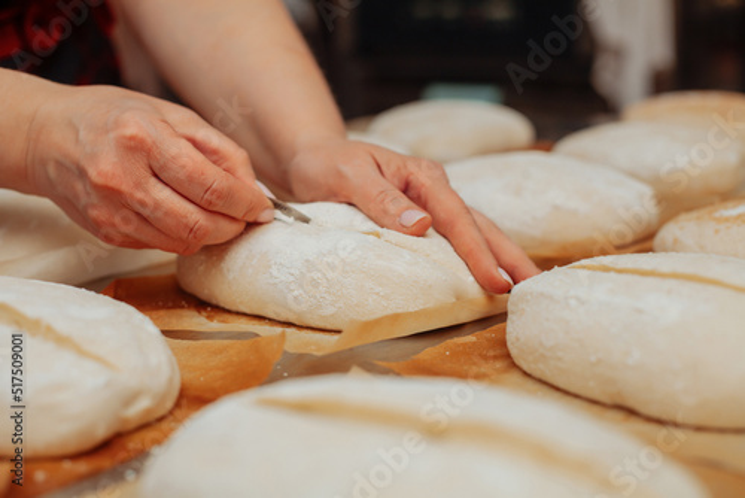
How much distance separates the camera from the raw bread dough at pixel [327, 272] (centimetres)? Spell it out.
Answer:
Seventy-nine centimetres
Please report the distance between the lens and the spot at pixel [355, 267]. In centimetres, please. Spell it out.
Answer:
Seventy-nine centimetres
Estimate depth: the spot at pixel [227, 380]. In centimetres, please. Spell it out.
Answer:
Seventy-two centimetres
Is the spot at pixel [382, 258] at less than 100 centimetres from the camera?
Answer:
Yes
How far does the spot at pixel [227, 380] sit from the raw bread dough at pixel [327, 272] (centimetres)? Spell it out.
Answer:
Twelve centimetres
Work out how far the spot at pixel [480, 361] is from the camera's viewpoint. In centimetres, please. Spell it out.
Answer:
Seventy-five centimetres
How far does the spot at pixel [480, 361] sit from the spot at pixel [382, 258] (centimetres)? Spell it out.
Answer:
Ten centimetres
